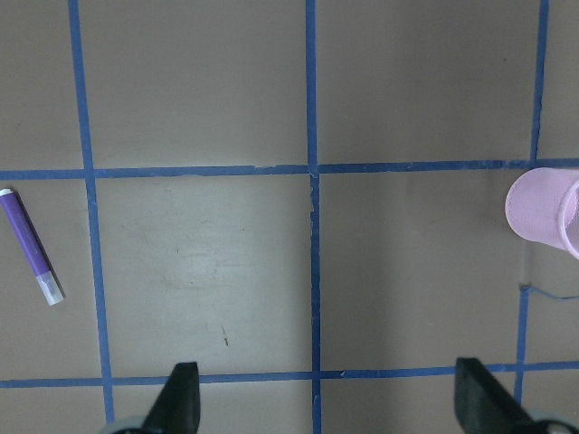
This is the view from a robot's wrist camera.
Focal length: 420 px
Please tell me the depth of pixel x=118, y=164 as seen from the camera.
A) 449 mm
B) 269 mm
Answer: A) 449 mm
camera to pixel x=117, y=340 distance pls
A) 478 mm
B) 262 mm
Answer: A) 478 mm
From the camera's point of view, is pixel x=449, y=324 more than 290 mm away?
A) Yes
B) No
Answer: A) Yes
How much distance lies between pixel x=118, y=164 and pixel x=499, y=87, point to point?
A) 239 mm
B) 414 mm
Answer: B) 414 mm
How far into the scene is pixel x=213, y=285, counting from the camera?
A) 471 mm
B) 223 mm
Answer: A) 471 mm
